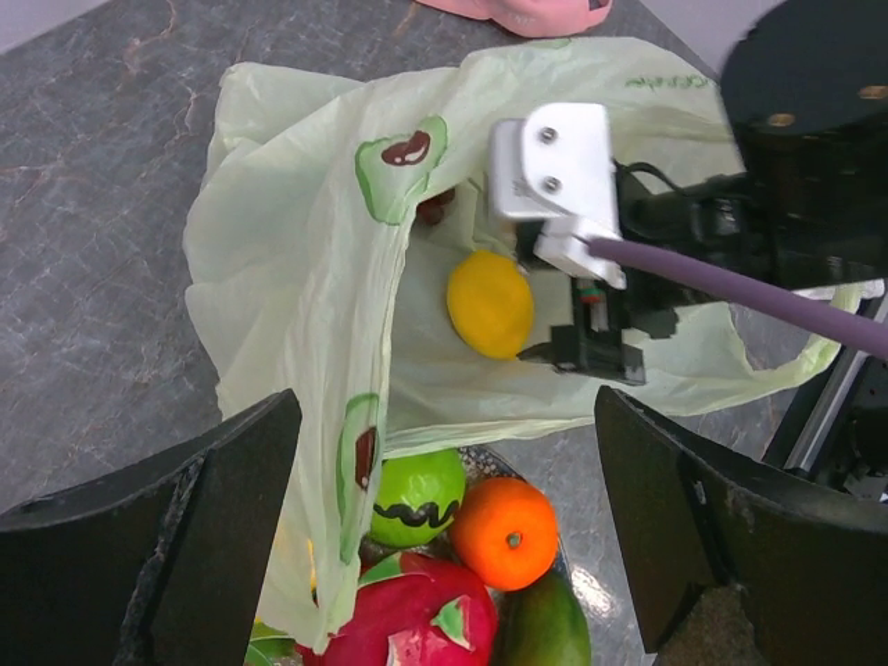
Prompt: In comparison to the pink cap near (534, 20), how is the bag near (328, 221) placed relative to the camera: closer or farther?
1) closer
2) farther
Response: 1) closer

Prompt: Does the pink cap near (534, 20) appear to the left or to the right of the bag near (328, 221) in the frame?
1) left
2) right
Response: 2) right

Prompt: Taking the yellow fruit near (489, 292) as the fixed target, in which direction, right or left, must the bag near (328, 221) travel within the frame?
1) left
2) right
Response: 2) right

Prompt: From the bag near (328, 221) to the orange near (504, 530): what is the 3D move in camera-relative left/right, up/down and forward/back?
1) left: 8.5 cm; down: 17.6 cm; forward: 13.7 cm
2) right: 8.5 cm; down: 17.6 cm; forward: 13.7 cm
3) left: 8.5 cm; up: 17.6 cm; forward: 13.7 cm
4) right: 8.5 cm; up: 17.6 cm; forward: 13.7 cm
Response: 2) right: 8.5 cm; down: 17.6 cm; forward: 13.7 cm

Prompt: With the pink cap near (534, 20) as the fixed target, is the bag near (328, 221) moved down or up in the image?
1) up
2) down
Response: 1) up

